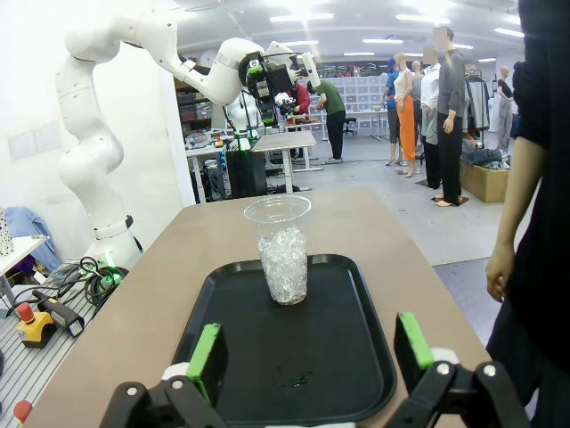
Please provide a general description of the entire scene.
The photo shows a brown tabletop in a brightly lit workshop, with a clear cup of transparent pieces standing on a black tray between two green-tipped gripper fingers. A white robot arm is on the left, and a person in dark clothing stands partly in view on the right. Mannequins, shelving, work tables and other people are visible in the background.
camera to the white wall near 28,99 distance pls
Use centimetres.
168 centimeters
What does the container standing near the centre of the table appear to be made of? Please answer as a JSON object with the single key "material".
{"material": "clear plastic"}
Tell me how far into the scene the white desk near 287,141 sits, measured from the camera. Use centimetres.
315 centimeters
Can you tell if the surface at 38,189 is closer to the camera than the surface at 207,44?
yep
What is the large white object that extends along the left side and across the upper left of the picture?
It is a white articulated robot arm.
